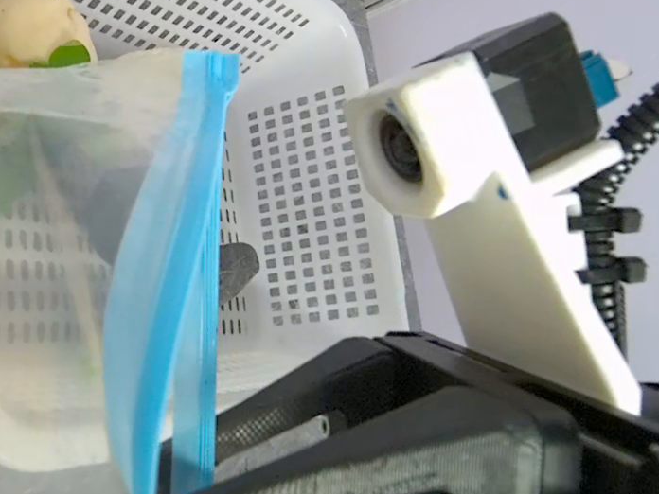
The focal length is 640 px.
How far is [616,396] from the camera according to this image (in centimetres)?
17.0

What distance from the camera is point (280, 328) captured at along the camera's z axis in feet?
1.642

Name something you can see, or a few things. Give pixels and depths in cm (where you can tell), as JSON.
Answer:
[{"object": "zipper", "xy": [170, 261]}, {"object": "white basket", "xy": [293, 202], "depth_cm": 50.8}]

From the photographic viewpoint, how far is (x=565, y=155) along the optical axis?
0.174 m

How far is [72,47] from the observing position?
284mm

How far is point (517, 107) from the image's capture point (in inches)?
6.54

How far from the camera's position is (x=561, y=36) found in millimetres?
169

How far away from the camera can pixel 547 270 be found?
0.554 ft

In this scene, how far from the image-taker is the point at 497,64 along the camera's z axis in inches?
6.44

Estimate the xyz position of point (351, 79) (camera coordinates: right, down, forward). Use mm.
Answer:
(11, -118, 502)

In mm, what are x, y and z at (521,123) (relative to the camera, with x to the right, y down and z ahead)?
(41, -27, 167)
